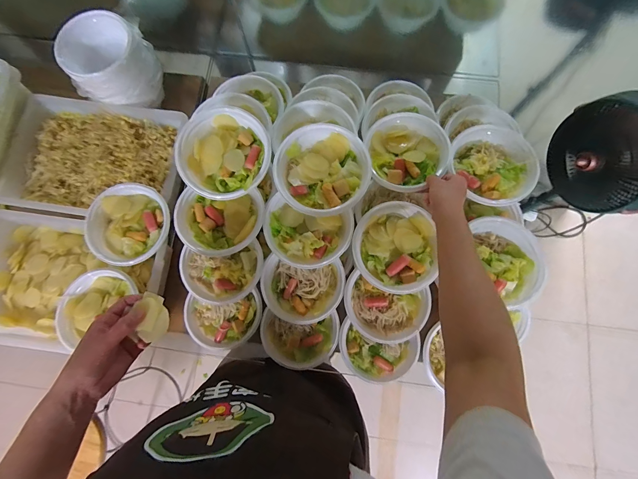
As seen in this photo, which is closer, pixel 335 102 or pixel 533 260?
pixel 533 260

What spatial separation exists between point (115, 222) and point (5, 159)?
1.564 ft

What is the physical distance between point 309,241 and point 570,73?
1.20 meters

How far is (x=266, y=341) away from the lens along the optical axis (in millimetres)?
676

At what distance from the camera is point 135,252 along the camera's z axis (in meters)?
0.64

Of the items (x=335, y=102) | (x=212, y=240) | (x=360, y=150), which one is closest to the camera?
(x=360, y=150)

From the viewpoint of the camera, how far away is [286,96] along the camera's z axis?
0.80 m

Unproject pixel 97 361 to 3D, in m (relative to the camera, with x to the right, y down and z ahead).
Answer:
(-0.271, 0.149, 0.364)

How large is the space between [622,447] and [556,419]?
316 mm

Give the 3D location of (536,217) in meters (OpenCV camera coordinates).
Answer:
(1.169, -0.119, 1.602)

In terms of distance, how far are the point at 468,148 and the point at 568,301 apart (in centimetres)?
151.5

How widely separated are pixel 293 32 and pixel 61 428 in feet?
3.82

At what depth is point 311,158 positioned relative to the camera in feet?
1.78

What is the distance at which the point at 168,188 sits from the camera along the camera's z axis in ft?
2.38

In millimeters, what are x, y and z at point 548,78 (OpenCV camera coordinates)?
(881, -619, 1140)

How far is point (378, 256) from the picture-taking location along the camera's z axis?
573 mm

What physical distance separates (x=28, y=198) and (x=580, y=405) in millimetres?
2426

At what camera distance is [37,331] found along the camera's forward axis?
670 mm

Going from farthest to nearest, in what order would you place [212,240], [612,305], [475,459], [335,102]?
[612,305]
[335,102]
[212,240]
[475,459]

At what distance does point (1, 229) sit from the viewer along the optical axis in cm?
76.2

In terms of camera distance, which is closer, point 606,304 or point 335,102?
point 335,102

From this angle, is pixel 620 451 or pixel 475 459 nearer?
pixel 475 459

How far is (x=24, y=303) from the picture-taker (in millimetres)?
726
